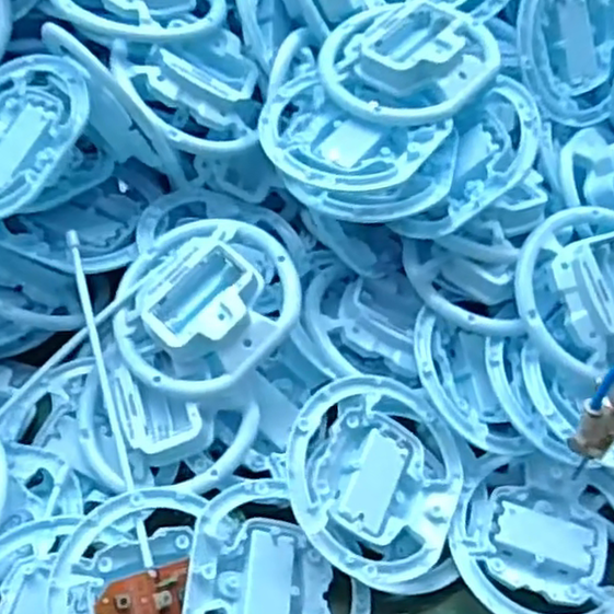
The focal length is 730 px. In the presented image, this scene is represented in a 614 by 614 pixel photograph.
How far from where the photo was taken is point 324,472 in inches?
14.75

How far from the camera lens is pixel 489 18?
456 mm

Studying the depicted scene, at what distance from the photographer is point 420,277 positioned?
0.432 m

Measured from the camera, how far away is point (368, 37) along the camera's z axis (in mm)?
422

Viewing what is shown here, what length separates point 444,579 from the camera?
1.263 ft

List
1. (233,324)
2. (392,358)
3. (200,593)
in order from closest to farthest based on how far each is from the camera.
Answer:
(200,593) → (233,324) → (392,358)

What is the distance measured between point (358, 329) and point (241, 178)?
0.437ft

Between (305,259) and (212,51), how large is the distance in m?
0.139

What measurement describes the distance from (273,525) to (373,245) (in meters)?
0.185

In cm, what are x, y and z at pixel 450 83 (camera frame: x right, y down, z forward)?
(8.0, -12.5, 41.3)

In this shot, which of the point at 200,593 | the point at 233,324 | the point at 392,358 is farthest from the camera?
the point at 392,358

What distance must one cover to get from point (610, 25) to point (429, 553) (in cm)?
35.2

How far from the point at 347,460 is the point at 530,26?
0.282 metres

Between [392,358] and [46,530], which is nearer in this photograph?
[46,530]

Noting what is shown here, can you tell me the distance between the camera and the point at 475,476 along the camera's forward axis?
1.353ft

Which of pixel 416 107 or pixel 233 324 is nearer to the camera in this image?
pixel 233 324

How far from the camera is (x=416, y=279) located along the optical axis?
0.432m

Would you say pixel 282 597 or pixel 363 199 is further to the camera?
pixel 363 199

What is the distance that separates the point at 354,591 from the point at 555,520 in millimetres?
121

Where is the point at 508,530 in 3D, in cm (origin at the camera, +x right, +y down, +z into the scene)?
(11.2, 12.4, 40.2)

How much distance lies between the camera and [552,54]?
0.468 m

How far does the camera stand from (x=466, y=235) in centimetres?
42.8

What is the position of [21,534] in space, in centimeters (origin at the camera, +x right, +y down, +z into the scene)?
(-14.5, 11.6, 37.3)
